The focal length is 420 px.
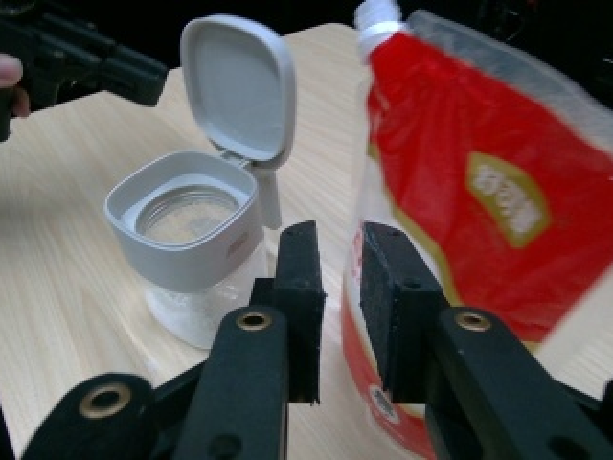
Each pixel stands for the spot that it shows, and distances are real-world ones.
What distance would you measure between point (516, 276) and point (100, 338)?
0.265 metres

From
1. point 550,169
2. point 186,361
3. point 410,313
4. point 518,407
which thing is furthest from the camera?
point 186,361

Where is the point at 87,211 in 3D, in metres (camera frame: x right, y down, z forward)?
(-0.198, -0.016, 0.373)

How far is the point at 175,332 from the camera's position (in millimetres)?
273

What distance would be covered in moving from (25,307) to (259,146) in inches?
8.34

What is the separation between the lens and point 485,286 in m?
0.133

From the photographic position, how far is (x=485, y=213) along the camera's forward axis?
0.129 metres

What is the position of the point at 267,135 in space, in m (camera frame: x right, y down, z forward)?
(-0.023, -0.055, 0.243)

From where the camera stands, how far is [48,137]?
0.458 meters

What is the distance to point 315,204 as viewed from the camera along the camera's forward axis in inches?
14.92

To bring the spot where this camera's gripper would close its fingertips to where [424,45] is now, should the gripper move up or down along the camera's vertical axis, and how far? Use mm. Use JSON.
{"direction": "up", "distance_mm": 70}

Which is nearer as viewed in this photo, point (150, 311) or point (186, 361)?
point (186, 361)

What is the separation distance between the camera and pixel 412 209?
0.516 ft

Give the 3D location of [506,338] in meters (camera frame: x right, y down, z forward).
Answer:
(0.031, 0.017, 0.065)

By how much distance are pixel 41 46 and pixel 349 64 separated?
0.412 metres

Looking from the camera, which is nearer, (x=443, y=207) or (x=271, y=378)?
(x=271, y=378)

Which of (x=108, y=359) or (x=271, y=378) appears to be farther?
(x=108, y=359)

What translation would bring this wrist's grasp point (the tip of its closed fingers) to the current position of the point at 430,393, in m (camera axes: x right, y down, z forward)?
(0.014, 0.023, -0.037)

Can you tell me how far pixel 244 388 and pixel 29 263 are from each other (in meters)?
0.346

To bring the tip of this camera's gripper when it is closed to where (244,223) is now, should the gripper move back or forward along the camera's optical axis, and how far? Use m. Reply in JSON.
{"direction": "forward", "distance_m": 0.113}

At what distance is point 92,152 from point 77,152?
17 millimetres

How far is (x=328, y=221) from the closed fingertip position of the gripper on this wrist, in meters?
0.251

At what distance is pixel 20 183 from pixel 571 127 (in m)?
0.458

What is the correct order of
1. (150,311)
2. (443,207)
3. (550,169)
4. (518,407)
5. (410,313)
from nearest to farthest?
1. (518,407)
2. (410,313)
3. (550,169)
4. (443,207)
5. (150,311)

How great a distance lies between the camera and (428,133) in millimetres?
144

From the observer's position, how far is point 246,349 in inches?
2.55

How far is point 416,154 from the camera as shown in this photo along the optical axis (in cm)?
15.1
